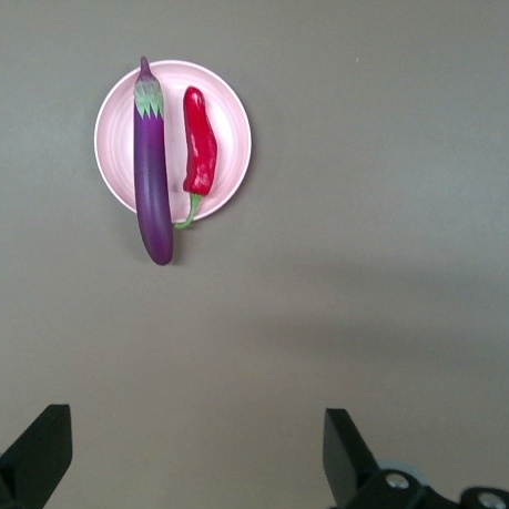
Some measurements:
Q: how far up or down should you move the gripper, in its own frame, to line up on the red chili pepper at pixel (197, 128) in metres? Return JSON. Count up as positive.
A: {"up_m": 0.206}
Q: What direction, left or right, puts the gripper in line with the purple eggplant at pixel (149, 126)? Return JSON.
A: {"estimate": "left"}
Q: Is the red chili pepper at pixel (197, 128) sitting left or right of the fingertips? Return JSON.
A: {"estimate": "left"}
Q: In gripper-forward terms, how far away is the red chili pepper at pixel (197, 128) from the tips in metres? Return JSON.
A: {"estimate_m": 0.385}
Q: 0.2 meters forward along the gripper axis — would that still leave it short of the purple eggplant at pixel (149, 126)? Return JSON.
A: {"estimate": true}
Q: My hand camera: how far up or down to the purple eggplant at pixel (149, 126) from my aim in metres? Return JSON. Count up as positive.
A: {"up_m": 0.201}
